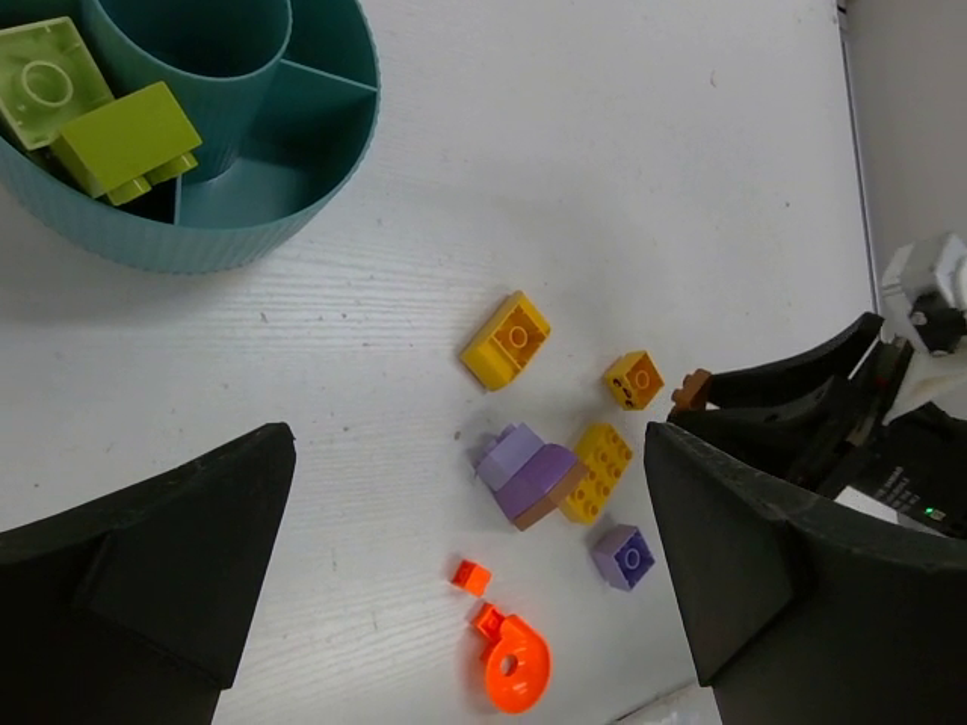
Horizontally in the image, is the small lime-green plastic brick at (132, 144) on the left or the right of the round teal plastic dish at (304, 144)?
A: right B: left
B
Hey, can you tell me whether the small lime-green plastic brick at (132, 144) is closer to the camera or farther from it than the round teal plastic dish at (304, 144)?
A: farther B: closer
B
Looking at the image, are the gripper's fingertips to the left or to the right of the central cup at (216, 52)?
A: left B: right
B
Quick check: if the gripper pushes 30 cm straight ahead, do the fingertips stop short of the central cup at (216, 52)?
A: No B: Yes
A
